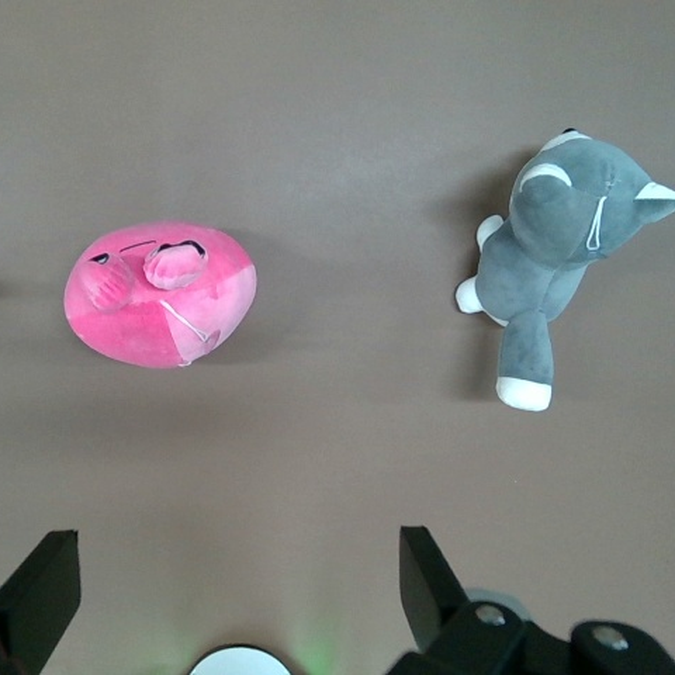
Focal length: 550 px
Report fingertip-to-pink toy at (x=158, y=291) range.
33.9 centimeters
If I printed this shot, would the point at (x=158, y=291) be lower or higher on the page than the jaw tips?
higher
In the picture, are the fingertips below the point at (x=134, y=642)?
no
